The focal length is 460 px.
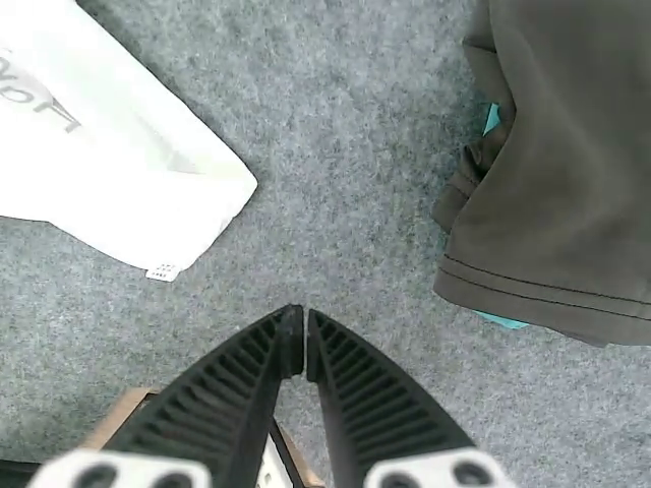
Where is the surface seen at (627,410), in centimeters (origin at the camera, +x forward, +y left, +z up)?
(28.2, -17.9, -10.2)

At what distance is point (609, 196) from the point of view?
8.03 inches

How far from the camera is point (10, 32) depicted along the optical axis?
0.686 ft

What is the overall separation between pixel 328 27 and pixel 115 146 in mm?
118

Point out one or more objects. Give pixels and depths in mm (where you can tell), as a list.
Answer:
- white shirt (113, 173): 227 mm
- teal cloth (493, 121)
- dark shirt (570, 153): 192 mm

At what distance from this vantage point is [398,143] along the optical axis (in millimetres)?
236

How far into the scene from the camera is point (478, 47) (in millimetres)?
219

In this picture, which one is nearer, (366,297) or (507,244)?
(507,244)

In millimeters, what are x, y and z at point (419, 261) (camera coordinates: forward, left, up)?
(250, -46, -10)

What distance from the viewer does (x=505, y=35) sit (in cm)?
19.7

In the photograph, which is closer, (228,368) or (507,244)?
(228,368)

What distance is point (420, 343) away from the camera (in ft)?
0.86

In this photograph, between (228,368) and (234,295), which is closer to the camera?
(228,368)

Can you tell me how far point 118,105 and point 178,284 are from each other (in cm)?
9.3

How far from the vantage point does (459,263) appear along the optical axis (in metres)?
0.20

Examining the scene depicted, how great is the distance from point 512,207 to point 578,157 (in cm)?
3.3

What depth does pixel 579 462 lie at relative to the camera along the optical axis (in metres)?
0.29

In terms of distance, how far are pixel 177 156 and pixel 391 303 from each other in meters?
0.14
